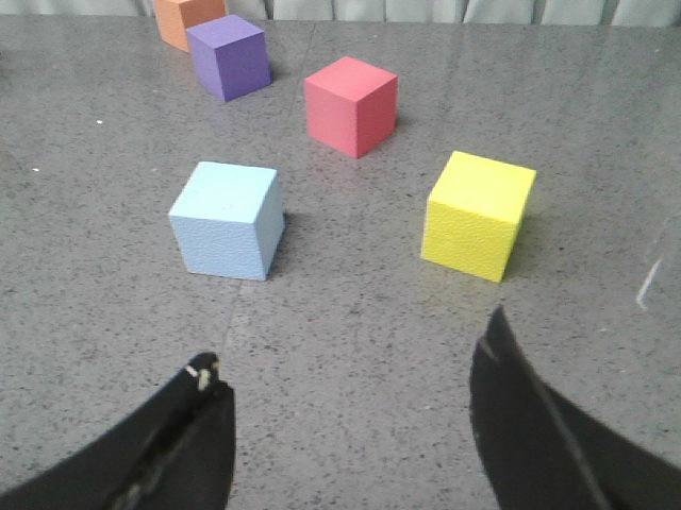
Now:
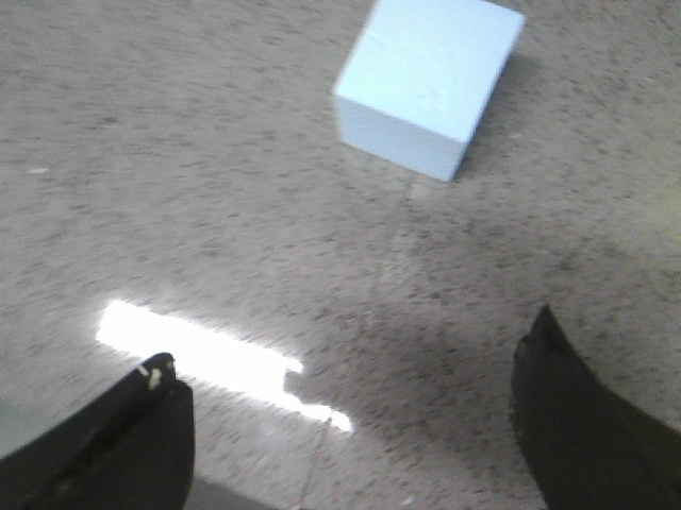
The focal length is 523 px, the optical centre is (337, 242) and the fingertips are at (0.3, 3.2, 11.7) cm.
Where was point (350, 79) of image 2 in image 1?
[178, 207]
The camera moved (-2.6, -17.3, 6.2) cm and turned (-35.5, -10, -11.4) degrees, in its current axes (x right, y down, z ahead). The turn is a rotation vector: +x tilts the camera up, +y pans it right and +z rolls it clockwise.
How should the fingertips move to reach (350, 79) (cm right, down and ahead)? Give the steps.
Same point in image 1: (178, 207)
Lens distortion: small
Without the rotation = (178, 207) rotated by (35.5, 10, 11.4) degrees = (295, -208)
Parallax in y = -208 - 79 = -287 px
Pixels from centre = -208 - 242 = -450 px
Depth = (focal length * move down - pixels from centre * move ahead) / parallax = (523 * (-17.3) - (-450) * 6.2) / (-287) = (-9047.9 - (-2790)) / (-287) = -6257.9 / (-287) = 21.8 cm
Right of the camera = (x - centre x) * depth / focal length = (350 - 337) * 21.8 / 523 = 0.5 cm
Down from the camera = (y - centre y) * depth / focal length = (79 - 242) * 21.8 / 523 = -6.8 cm
Offset = (right, down, depth) - fingertips = (0.5, -6.8, 21.8) - (0.3, 3.2, 11.7) = (0.2, -10.0, 10.1) cm
If I closed now, would that point be between the fingertips? no
